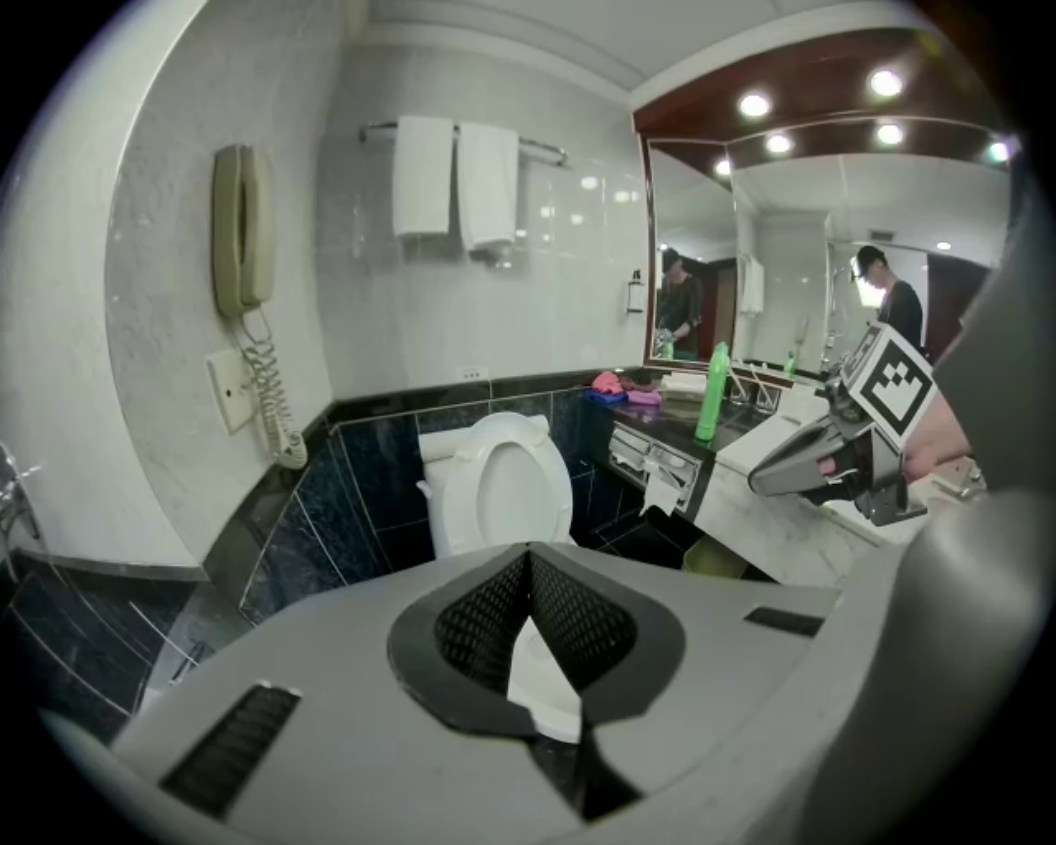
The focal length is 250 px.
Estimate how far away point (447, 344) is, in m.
0.671
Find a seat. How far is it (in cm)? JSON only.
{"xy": [504, 428], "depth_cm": 59.3}
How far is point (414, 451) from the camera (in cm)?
73.0
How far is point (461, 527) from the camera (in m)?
0.552
